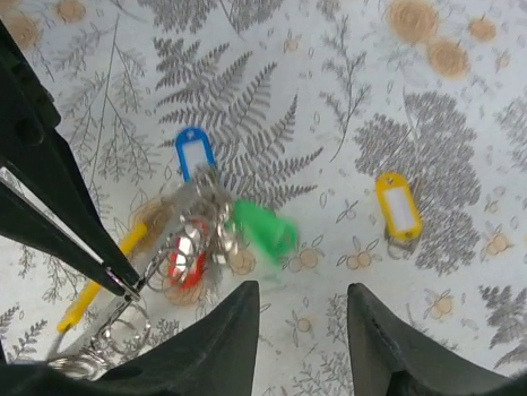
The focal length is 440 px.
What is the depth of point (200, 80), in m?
0.31
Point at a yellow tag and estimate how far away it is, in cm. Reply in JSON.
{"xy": [398, 206], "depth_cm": 29.7}
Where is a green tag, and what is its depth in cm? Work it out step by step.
Location: (265, 230)
Endpoints: (235, 201), (292, 251)
Span in pixels = √((292 - 235)² + (251 - 201)²) = 76 px
True span ≈ 4.9 cm
Depth = focal length × true span / span in pixels = 440 × 4.9 / 76 = 28.4 cm
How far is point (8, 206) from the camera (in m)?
0.15
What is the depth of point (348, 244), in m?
0.29
